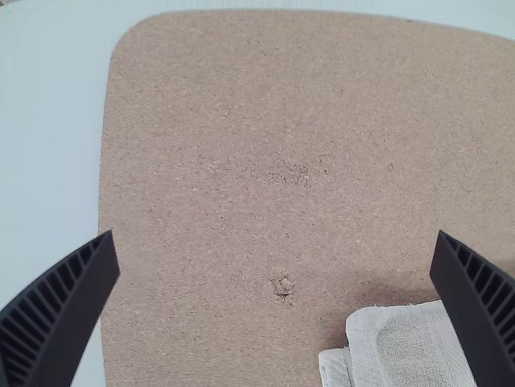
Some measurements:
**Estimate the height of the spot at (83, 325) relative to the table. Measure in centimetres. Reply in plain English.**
Relative to the table, the height of the spot at (83, 325) is 16.6cm.

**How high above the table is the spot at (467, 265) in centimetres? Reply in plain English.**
The spot at (467, 265) is 16.7cm above the table.

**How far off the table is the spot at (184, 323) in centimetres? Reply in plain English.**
The spot at (184, 323) is 0.0cm above the table.

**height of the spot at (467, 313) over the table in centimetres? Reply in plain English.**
Relative to the table, the height of the spot at (467, 313) is 16.9cm.

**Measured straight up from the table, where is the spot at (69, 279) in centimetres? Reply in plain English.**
Measured up from the table, the spot at (69, 279) is at 16.8cm.

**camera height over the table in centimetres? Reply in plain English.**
The lens's height over the table is 27.5cm.

